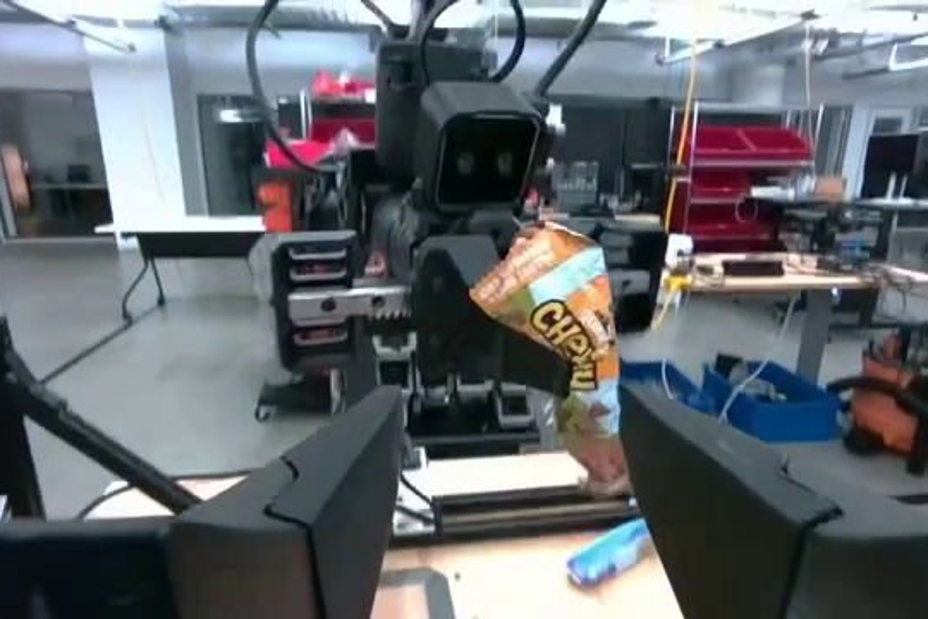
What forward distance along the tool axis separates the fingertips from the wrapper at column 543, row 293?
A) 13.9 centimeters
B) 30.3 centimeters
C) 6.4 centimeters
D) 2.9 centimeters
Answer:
C)
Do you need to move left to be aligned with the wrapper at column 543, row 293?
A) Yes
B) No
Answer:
B)
